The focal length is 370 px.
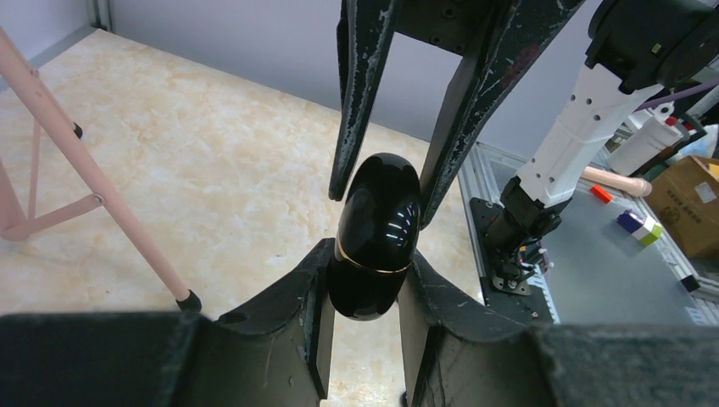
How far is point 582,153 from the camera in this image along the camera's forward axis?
0.437 meters

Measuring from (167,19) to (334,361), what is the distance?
0.683 meters

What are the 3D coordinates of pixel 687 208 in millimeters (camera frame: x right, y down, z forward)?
(2138, 31, 2405)

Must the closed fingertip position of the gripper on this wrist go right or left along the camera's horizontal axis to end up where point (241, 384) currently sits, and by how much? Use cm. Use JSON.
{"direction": "left", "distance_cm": 1.6}

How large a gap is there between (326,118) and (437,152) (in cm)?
62.0

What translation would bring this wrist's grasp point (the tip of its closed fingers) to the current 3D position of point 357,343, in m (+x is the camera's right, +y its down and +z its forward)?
(-0.009, 0.143, 0.274)

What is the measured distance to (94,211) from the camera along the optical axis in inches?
16.33

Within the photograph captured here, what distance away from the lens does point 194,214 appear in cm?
46.0

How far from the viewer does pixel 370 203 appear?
0.107 meters

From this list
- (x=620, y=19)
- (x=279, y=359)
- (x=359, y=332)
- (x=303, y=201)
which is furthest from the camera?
(x=303, y=201)

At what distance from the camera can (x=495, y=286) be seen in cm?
55.7

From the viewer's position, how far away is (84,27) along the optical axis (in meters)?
0.642

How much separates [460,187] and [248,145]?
401 mm

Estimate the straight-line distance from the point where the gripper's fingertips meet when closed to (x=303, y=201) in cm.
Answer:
40.4

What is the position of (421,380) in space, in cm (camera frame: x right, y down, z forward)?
(1.2, 3.7, 7.6)

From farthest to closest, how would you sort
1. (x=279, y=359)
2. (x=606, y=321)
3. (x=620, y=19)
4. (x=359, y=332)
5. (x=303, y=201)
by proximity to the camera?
1. (x=606, y=321)
2. (x=303, y=201)
3. (x=359, y=332)
4. (x=620, y=19)
5. (x=279, y=359)

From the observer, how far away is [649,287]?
27.91 inches

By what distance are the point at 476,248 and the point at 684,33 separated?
1.257 feet

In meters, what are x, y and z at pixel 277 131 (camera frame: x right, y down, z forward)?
(-0.151, -0.123, 0.630)

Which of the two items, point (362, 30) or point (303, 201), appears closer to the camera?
point (362, 30)

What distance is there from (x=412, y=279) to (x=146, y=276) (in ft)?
1.248

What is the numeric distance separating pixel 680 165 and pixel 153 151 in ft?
10.573

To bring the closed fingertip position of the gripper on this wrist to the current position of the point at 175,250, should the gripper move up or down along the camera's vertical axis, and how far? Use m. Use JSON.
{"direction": "down", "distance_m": 0.035}

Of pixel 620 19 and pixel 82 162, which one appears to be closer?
pixel 82 162

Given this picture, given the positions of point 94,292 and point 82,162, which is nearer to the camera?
point 82,162

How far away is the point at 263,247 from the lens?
1.524ft

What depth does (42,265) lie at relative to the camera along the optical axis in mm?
359
